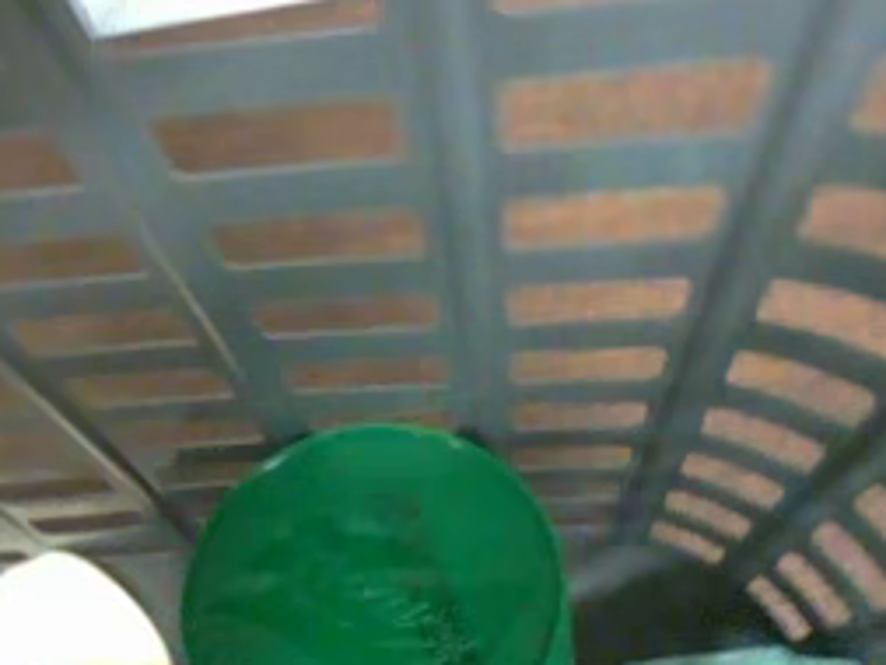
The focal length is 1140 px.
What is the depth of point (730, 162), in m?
0.125
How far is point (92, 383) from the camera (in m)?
0.184
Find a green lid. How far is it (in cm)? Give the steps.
Location: (376, 582)
Edge pixels: (195, 564), (563, 581)
Size in pixels = √((563 - 195)² + (581 - 564)²) = 368 px
Physical size ≈ 6.3 cm
Depth = focal length × physical size / size in pixels = 1140 × 6.3 / 368 = 19.5 cm
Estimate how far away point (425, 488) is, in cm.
19.5
